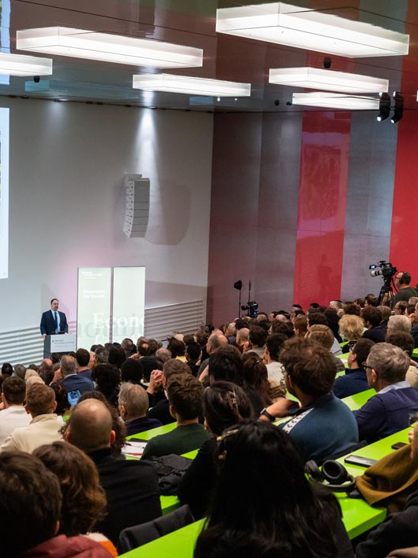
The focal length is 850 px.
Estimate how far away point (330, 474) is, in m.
3.342
